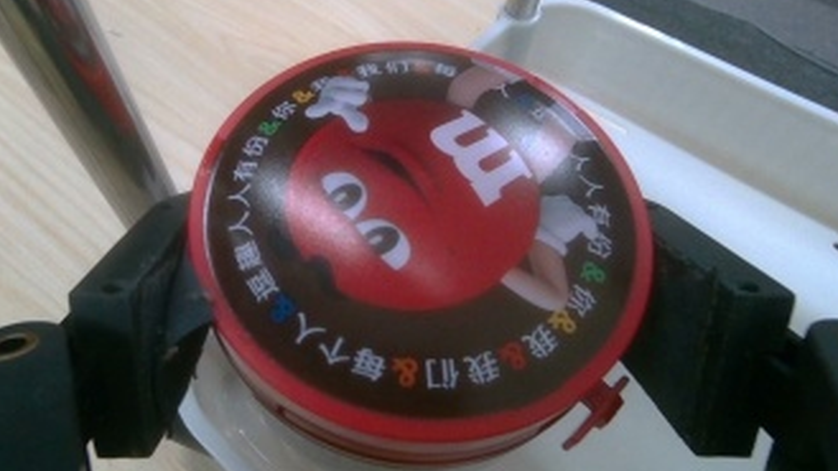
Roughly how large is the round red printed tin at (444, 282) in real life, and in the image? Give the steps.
Physical size ~ 6.4 cm
Edges: (286, 72), (549, 422)
Apparent size = sqrt((549 - 286)**2 + (422 - 72)**2) = 438 px
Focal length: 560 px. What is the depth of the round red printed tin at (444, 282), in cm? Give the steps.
Depth = focal length * physical size / apparent size = 560 * 6.4 / 438 = 8.2 cm
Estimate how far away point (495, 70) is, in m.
0.093
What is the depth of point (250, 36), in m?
0.312
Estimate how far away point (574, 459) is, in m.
0.181
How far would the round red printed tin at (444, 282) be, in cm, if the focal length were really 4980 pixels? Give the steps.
Depth = focal length * physical size / apparent size = 4980 * 6.4 / 438 = 72.8 cm
